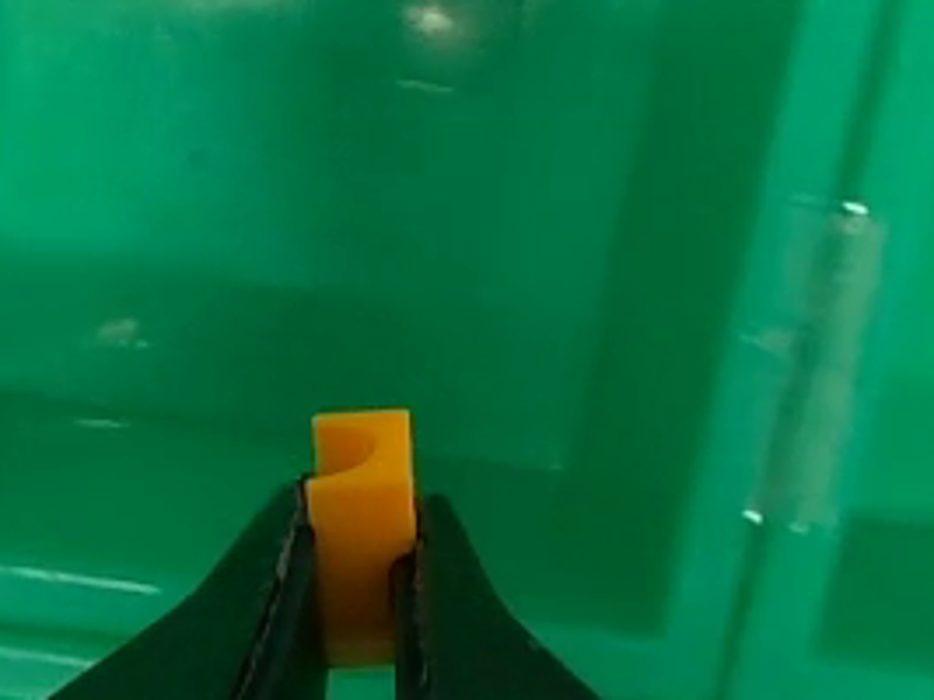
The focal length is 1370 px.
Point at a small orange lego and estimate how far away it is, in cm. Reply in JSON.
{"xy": [355, 481], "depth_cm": 13.1}
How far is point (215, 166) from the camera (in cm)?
25.2
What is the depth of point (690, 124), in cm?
22.6
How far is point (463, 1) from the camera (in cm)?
24.9
